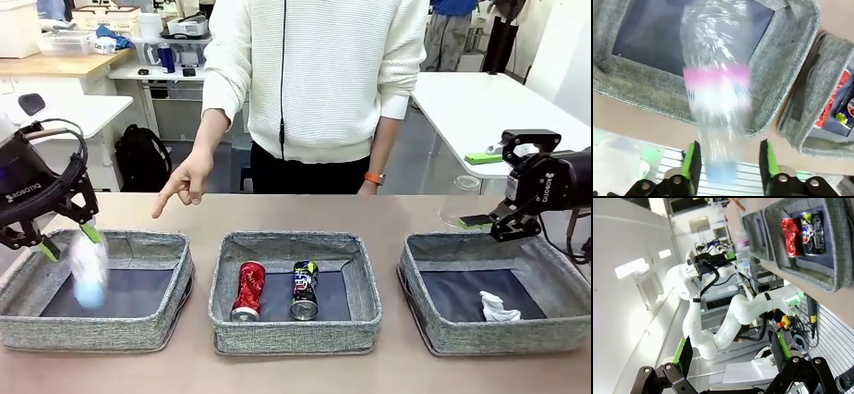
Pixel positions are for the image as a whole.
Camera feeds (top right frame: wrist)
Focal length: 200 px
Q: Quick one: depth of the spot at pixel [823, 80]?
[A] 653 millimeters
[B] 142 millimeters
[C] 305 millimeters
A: [C] 305 millimeters
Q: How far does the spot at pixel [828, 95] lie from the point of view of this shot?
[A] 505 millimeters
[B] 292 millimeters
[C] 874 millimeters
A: [B] 292 millimeters
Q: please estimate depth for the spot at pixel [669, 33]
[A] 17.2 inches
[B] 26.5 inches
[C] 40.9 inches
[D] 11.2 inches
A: [D] 11.2 inches
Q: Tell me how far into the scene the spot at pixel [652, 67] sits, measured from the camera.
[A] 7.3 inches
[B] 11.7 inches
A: [B] 11.7 inches
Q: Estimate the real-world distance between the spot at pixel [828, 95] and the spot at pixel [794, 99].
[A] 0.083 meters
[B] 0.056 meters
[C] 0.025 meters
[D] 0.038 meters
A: [A] 0.083 meters
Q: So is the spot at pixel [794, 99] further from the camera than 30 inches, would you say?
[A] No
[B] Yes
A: [A] No
